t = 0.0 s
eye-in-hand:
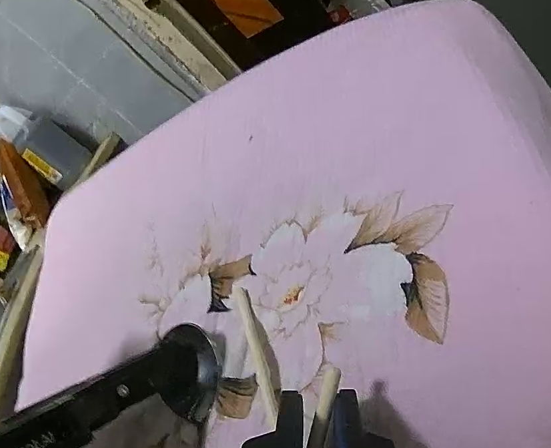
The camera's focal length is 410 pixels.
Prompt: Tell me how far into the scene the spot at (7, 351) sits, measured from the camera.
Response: 46.7 cm

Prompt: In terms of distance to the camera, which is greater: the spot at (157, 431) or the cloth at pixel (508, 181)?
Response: the spot at (157, 431)

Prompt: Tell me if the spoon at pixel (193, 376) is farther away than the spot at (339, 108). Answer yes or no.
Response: no

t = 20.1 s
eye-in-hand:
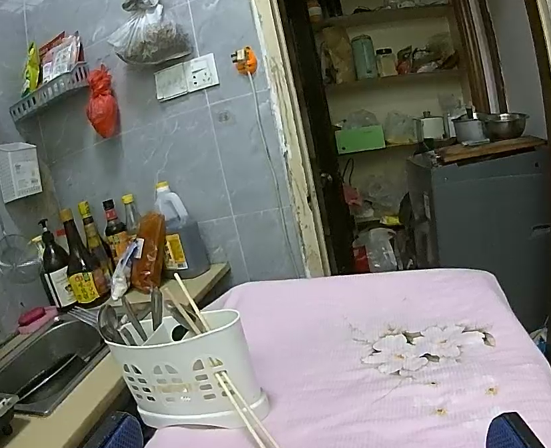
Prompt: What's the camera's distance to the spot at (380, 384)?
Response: 45.9 cm

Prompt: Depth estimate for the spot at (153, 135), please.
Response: 107.1 cm

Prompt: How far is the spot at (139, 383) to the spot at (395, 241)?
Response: 171.8 cm

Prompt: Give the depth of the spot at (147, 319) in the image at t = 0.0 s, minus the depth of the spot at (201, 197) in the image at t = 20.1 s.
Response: -83.6 cm

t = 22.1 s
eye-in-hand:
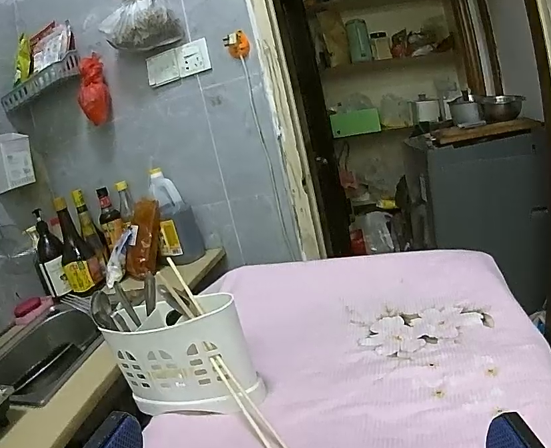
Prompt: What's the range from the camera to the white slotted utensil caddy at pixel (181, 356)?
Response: 43.0 cm

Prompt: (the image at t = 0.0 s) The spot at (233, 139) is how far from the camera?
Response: 29.8 cm

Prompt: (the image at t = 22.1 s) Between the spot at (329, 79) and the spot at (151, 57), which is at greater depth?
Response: the spot at (329, 79)

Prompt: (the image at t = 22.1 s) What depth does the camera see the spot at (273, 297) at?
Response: 68.8 cm

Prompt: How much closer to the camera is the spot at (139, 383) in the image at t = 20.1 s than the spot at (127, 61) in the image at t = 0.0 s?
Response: 16.7 cm

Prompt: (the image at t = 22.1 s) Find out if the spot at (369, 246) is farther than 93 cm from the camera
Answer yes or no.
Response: yes

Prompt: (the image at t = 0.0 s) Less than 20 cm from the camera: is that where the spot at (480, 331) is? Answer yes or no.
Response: yes

